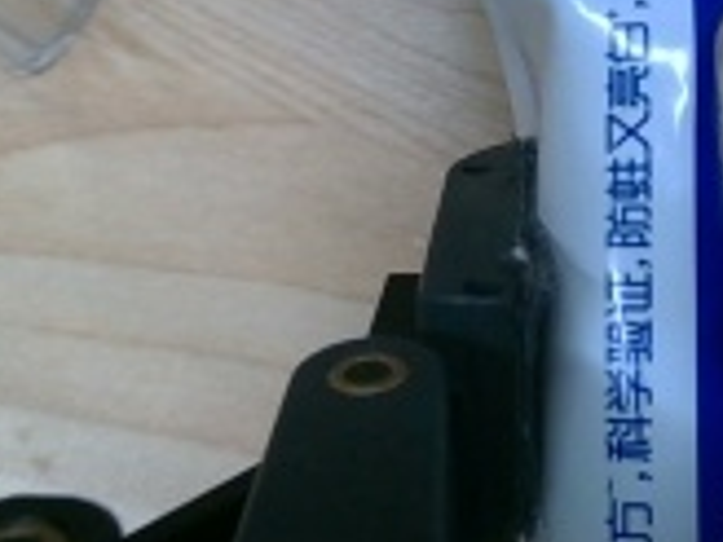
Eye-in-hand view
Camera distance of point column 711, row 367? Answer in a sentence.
Relative to the camera, point column 711, row 367 sits at a depth of 0.076 meters.

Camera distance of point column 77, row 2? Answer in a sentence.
Relative to the camera, point column 77, row 2 sits at a depth of 0.142 meters.

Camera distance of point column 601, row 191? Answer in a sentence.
Relative to the camera, point column 601, row 191 sits at a depth of 0.078 meters.

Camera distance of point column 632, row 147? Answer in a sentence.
Relative to the camera, point column 632, row 147 sits at a depth of 0.077 meters.

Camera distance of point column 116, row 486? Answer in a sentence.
Relative to the camera, point column 116, row 486 sits at a depth of 0.134 meters.

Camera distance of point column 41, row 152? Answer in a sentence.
Relative to the camera, point column 41, row 152 sits at a depth of 0.142 meters.

